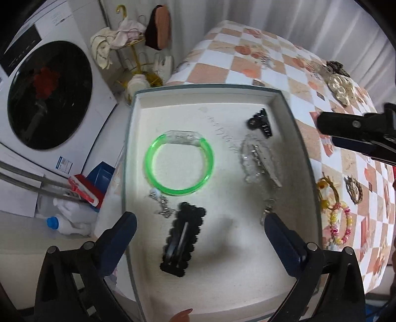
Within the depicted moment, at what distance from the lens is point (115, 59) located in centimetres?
83.0

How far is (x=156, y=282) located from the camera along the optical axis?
13.5 cm

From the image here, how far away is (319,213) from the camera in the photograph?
133mm

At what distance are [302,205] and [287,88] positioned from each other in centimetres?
22.7

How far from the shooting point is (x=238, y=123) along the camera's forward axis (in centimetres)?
19.6

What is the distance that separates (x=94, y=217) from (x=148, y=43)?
926 mm

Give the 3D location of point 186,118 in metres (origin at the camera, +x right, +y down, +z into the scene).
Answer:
(-0.018, -0.068, 0.196)

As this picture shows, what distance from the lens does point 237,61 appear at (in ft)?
0.83

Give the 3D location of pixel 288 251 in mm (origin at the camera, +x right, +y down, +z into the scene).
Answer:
(50, 47, 67)

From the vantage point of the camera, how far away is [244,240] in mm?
152

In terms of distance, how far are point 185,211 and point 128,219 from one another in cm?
7.1

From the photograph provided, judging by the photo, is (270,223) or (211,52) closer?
(270,223)

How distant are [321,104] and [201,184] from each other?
0.32 metres

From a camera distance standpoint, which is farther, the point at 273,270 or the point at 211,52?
the point at 211,52

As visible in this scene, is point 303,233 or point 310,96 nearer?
point 303,233

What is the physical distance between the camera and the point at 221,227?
6.14 inches

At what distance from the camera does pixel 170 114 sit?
0.20 meters
